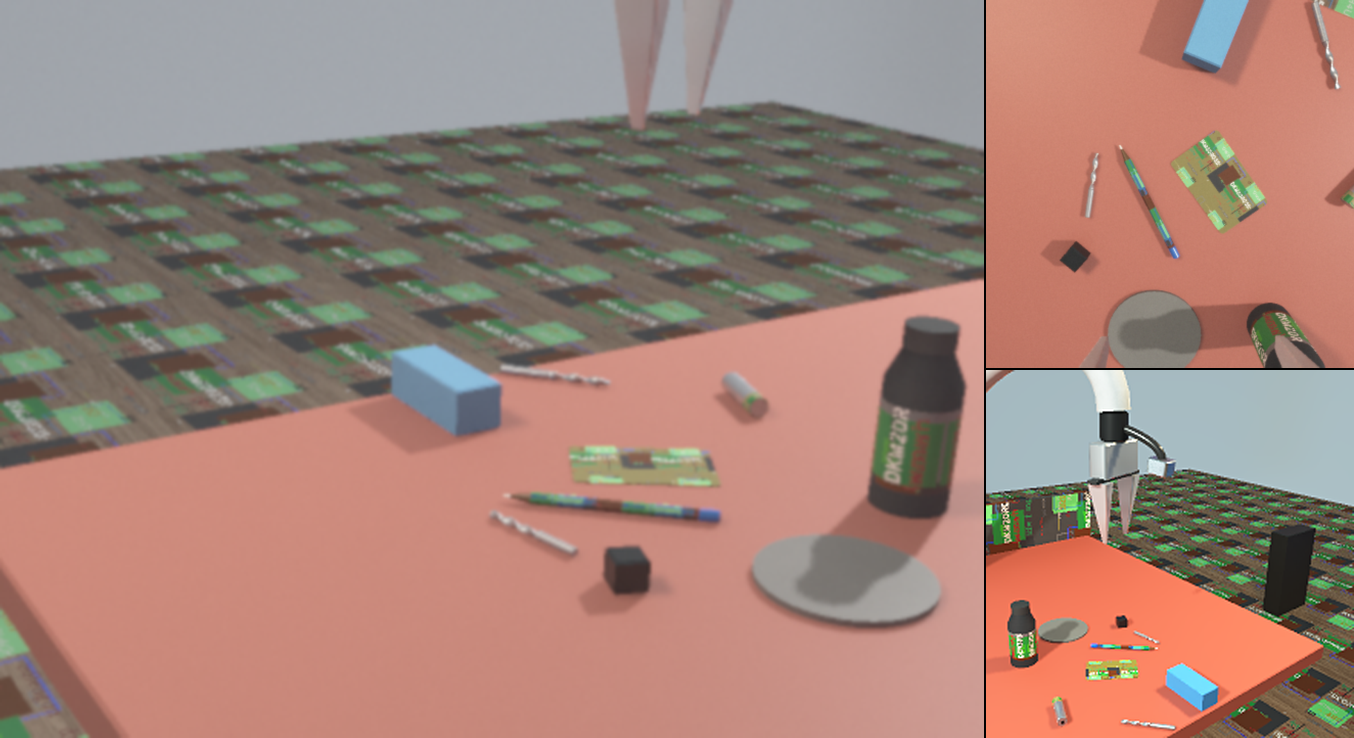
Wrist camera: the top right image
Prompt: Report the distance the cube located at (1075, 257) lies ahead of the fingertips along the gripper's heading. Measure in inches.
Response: Counting only the direction the gripper points, the cube located at (1075, 257) is ahead of the jaw tips by 7.7 in.

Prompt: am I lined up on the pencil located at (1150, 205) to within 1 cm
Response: No

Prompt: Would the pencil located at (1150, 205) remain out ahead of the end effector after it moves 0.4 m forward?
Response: No

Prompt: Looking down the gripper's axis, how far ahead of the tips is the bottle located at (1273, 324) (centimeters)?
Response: For the fingertips to be even with the bottle located at (1273, 324), the arm must advance 17.7 cm.

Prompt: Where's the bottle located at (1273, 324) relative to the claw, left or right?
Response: To line up with the bottle located at (1273, 324), the gripper must shift right.

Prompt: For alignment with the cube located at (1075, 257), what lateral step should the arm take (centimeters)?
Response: In the left-right direction, the cube located at (1075, 257) is displaced from the claw by 9.0 cm left.

